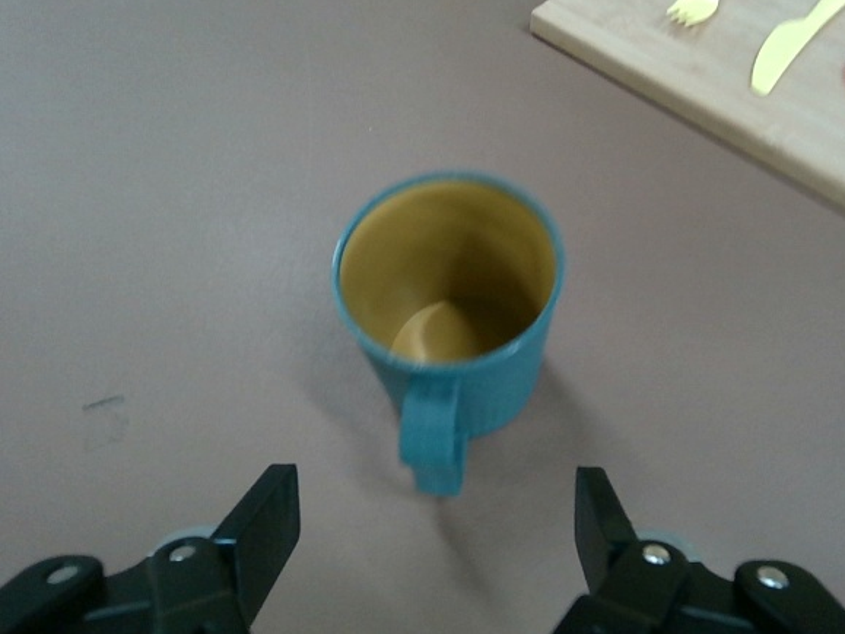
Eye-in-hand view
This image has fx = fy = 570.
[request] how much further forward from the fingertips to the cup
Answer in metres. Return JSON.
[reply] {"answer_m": 0.105}
